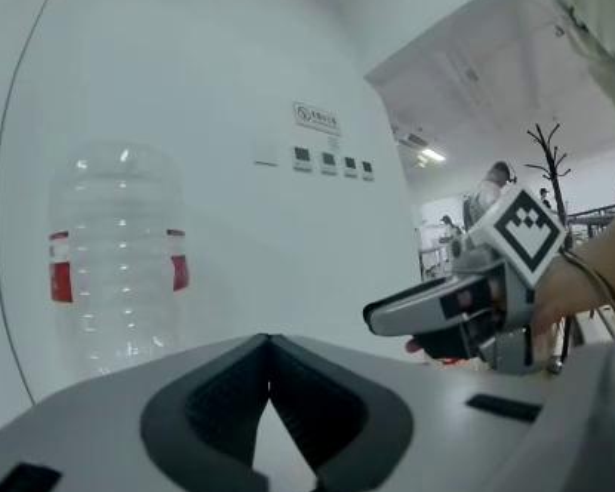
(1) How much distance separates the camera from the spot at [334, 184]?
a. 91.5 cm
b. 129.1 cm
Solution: a. 91.5 cm
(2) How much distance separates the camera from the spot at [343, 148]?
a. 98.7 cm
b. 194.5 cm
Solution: a. 98.7 cm
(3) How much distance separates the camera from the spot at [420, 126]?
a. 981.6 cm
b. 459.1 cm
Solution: b. 459.1 cm
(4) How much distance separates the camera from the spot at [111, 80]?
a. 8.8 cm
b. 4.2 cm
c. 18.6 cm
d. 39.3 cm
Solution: d. 39.3 cm
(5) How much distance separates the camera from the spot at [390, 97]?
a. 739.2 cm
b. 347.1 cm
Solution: b. 347.1 cm
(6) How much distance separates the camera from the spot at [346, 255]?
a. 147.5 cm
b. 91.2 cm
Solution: b. 91.2 cm
